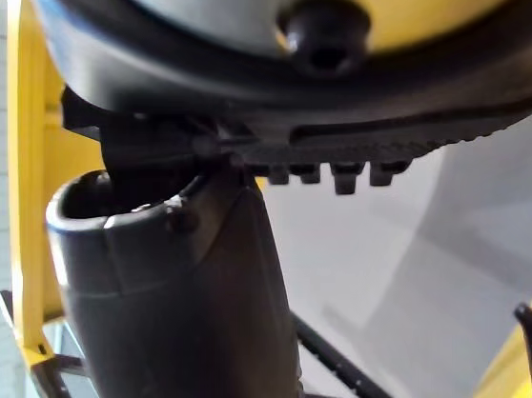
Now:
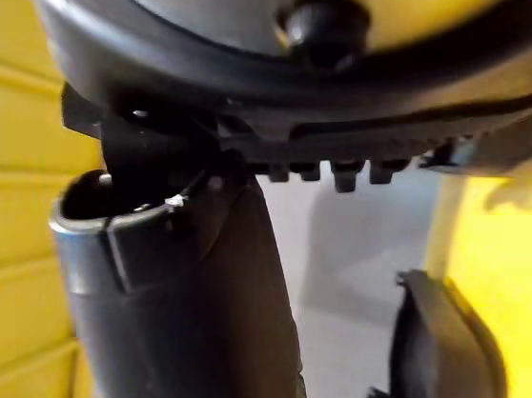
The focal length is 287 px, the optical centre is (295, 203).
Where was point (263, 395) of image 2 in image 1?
on the gripper
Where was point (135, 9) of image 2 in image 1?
moved
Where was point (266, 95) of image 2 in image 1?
moved
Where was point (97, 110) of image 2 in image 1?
on the gripper
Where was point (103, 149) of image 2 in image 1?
on the gripper
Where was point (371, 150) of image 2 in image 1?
on the gripper
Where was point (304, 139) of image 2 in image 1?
on the gripper
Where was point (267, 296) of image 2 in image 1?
on the gripper
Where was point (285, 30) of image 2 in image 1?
moved
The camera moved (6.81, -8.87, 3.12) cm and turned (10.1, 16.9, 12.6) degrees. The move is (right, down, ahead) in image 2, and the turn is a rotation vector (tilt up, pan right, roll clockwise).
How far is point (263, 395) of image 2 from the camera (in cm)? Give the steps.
Same point in image 1: it moves with the camera, so can't triangulate
Depth by eye ≈ 7.3 cm
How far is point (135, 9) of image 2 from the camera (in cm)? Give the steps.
Same point in image 1: it moved, so can't triangulate
Depth by eye ≈ 5.2 cm
